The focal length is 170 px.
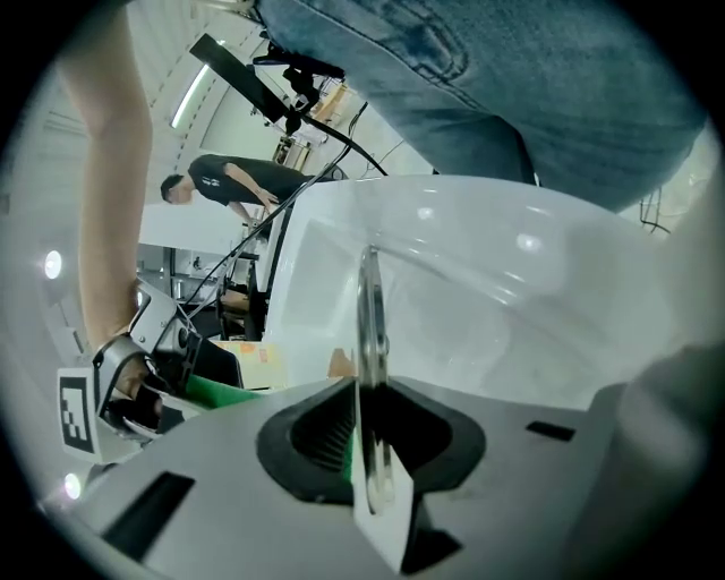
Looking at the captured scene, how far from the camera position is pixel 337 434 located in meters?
0.073
